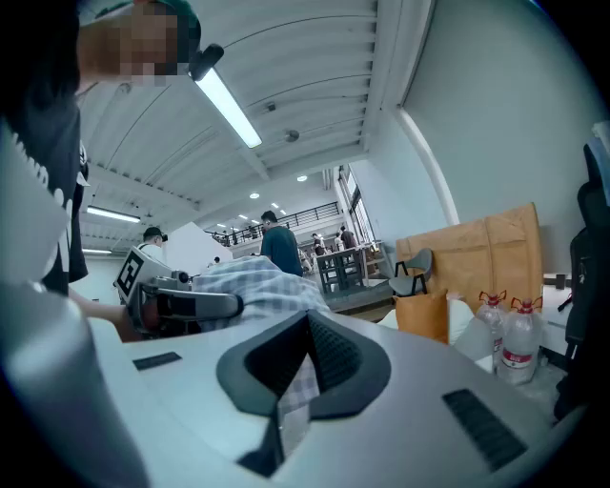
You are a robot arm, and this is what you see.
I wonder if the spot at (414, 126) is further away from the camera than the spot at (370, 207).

No

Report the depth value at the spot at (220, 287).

The range from the camera to the spot at (220, 287) is 17 cm.

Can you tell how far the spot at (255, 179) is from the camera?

Seen from the camera, the spot at (255, 179) lies at a depth of 260 cm.

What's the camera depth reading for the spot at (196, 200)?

From where the picture was taken, the spot at (196, 200) is about 274 cm away.

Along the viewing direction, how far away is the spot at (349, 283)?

The spot at (349, 283) has a depth from the camera of 294 cm.

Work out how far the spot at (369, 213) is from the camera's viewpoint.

The distance between the lens and the spot at (369, 213) is 333 cm.

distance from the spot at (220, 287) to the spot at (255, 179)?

The straight-line distance between the spot at (220, 287) and the spot at (255, 179) is 287 cm.

